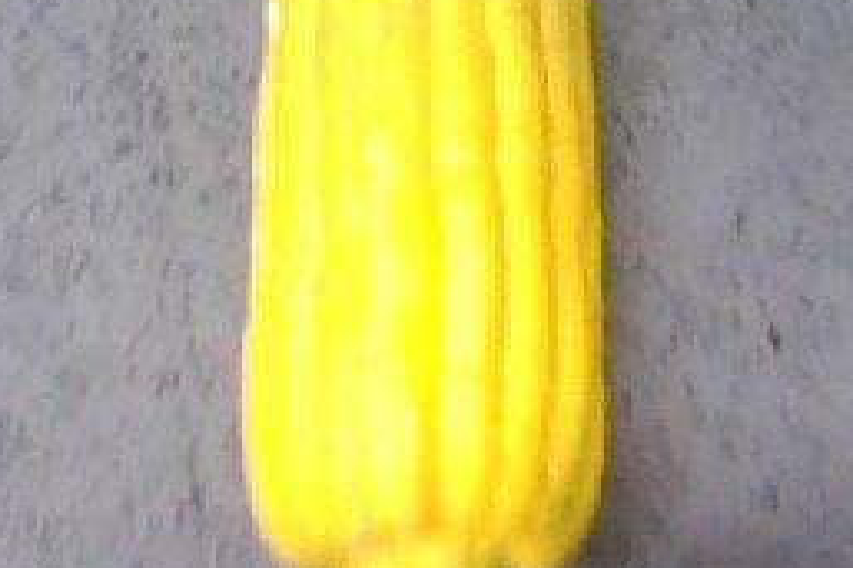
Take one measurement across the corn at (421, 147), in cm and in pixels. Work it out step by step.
Physical span ≈ 4.9 cm
Endpoints: (257, 147), (595, 147)
Apparent span = 595 − 257 = 338 px
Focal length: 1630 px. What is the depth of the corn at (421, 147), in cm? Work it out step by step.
Depth = focal length × physical span / apparent span = 1630 × 4.9 / 338 = 23.6 cm
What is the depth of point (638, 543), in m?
0.256
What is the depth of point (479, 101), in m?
0.229
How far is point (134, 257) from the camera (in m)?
0.268
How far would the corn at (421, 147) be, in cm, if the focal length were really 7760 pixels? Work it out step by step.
Depth = focal length × physical span / apparent span = 7760 × 4.9 / 338 = 112.5 cm
